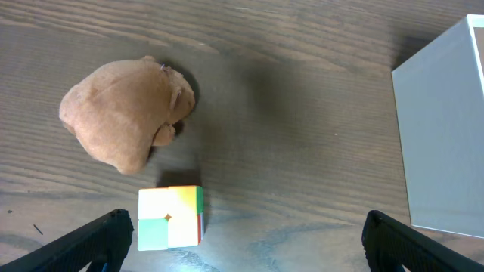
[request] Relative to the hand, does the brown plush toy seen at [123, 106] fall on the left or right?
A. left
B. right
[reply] A
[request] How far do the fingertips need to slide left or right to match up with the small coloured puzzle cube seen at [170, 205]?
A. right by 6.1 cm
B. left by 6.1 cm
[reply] B
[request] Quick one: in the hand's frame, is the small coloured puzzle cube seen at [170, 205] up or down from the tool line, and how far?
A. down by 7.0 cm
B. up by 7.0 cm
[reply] A
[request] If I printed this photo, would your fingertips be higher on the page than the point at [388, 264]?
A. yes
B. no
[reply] A
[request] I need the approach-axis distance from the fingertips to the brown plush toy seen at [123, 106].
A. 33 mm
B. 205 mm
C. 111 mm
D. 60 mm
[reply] C
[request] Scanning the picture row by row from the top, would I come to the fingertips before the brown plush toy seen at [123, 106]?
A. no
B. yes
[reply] A
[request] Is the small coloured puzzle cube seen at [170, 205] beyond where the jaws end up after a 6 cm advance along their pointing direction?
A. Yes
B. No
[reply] A
